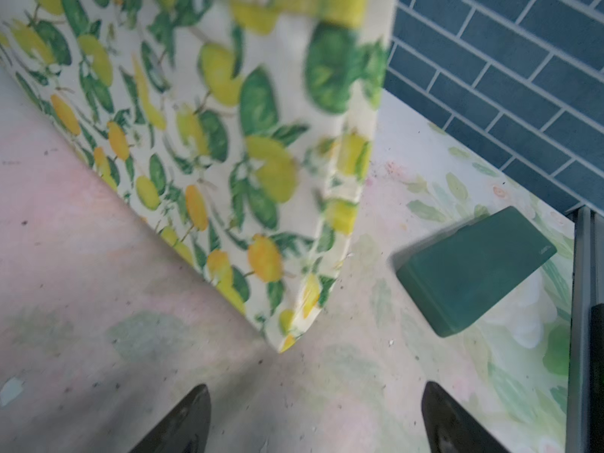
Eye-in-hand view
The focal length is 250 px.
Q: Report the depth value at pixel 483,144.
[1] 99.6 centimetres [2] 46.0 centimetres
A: [2] 46.0 centimetres
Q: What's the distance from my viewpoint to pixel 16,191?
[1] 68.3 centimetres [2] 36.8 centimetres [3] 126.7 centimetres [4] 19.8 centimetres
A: [4] 19.8 centimetres
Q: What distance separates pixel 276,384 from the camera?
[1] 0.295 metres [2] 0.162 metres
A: [2] 0.162 metres
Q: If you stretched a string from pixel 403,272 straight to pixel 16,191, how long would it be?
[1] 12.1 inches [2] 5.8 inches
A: [1] 12.1 inches
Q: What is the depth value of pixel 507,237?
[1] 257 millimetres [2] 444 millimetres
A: [1] 257 millimetres
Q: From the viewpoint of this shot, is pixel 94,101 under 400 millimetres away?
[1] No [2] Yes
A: [2] Yes
